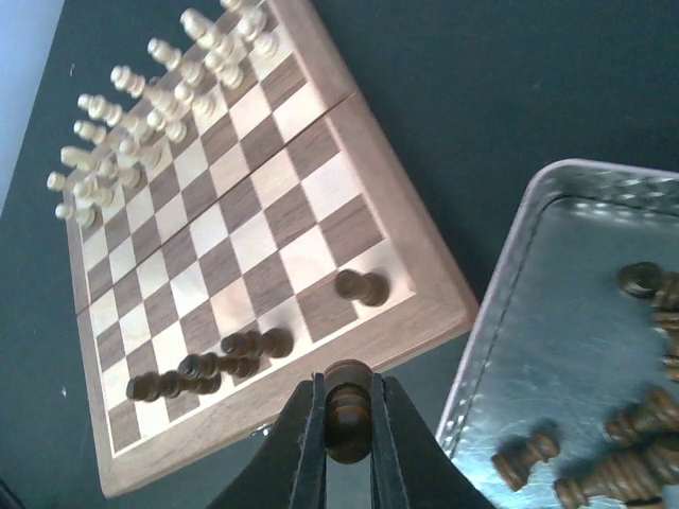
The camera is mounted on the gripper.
Distance of the tin at pixel x=573, y=318 from camera < 14 cm?
A) Yes
B) No
Answer: B)
I'd like the distance from the camera to pixel x=251, y=448.
A) 95 cm
B) 50 cm
C) 181 cm
D) 26 cm
Answer: D)
Depth of the board at pixel x=244, y=233 from the viewer?
A) 11 cm
B) 17 cm
C) 40 cm
D) 26 cm
Answer: D)
Okay, pixel x=109, y=411 versus pixel x=621, y=141: which one's closer to the camera?
A) pixel x=621, y=141
B) pixel x=109, y=411
Answer: A)
At what distance from the camera does pixel x=116, y=23 appear?
A) 45 cm
B) 24 cm
C) 7 cm
D) 13 cm
Answer: A)
Which of pixel x=507, y=90 and pixel x=30, y=255 is at the greater distance from the camera?
A) pixel x=507, y=90
B) pixel x=30, y=255
Answer: B)
Let me know the depth of pixel x=248, y=389.
A) 13 cm
B) 46 cm
C) 86 cm
D) 24 cm
Answer: D)
